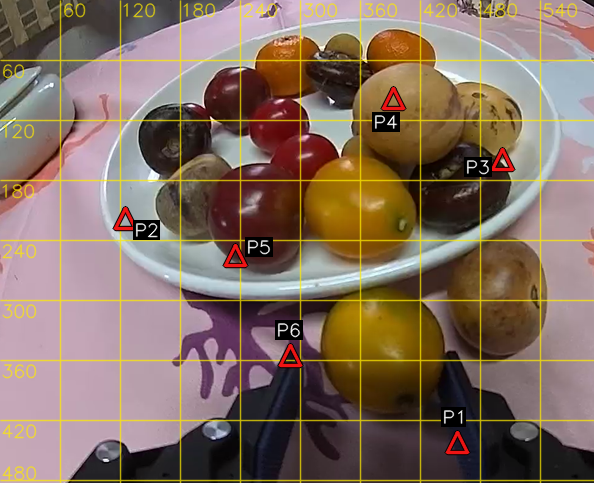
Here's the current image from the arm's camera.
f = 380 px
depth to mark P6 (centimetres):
11.2
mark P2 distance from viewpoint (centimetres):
17.0
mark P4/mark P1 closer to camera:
mark P1
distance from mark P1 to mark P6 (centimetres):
5.6
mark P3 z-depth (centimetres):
15.9
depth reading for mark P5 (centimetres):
13.8
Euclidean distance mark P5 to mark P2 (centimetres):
7.1
